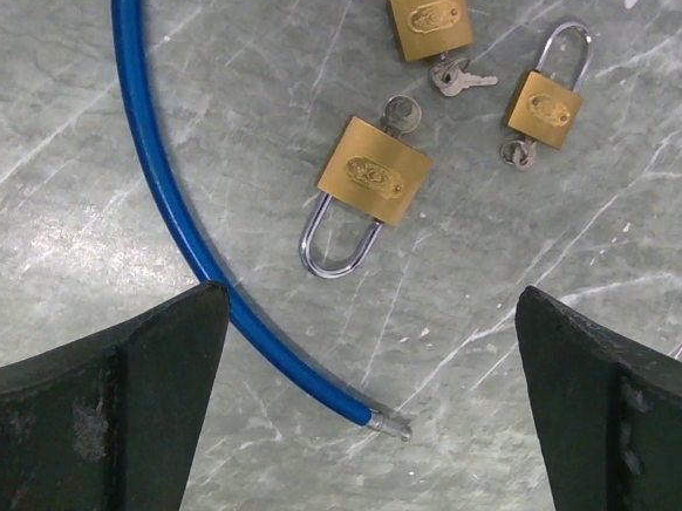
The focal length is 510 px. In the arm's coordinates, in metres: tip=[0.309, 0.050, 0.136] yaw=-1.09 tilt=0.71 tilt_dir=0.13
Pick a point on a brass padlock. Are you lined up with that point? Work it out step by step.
Brass padlock: pixel (428, 9)
Spot straight below the gripper: (315, 217)
Error right in the picture ≈ 0.054 m
Error up in the picture ≈ 0.100 m
Picture right, in the arm's axes = (cos(yaw), sin(yaw)) = (cos(-1.09), sin(-1.09)) = (0.462, -0.887)
Picture up, in the arm's axes = (-sin(yaw), cos(yaw)) = (0.887, 0.462)
Move = error right × picture right + error up × picture up = 0.054 × (0.462, -0.887) + 0.100 × (0.887, 0.462) = (0.114, -0.002) m
Goal = tip + move = (0.309, 0.050) + (0.114, -0.002) = (0.423, 0.048) m
Distance to move = √(0.114² + (-0.002)²) = 0.114 m
Lined up (within 0.02 m)? 0.114 ≥ 0.02, so no
